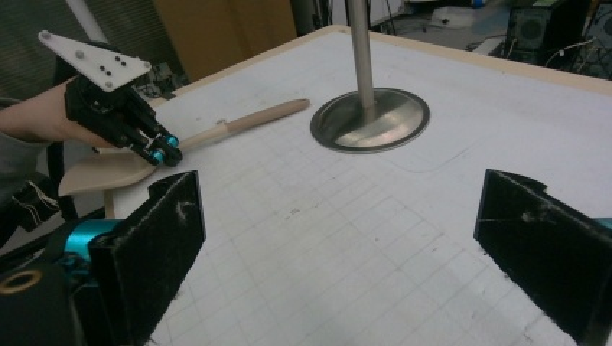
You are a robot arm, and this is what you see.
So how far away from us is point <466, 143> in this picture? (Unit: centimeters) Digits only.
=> 32
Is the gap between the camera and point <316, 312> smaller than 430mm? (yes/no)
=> yes
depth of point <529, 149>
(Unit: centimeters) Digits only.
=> 30
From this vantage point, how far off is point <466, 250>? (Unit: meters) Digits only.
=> 0.23
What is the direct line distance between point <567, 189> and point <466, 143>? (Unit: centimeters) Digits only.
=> 9
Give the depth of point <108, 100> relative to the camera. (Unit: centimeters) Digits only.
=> 33
